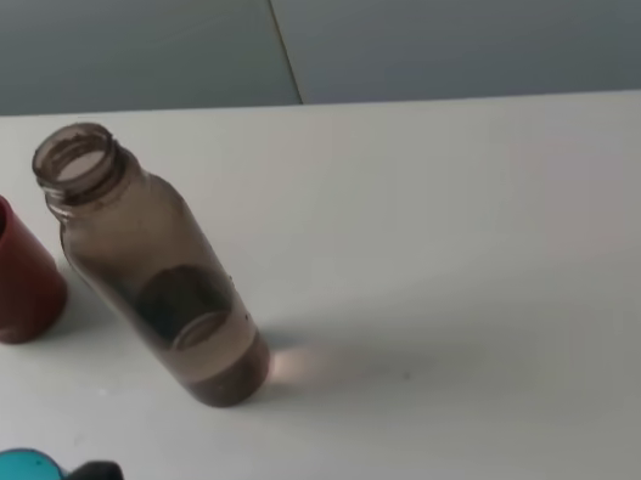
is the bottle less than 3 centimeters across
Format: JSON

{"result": false}

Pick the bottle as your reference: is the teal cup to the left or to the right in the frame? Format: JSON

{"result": "left"}

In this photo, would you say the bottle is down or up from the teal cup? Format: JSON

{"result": "up"}

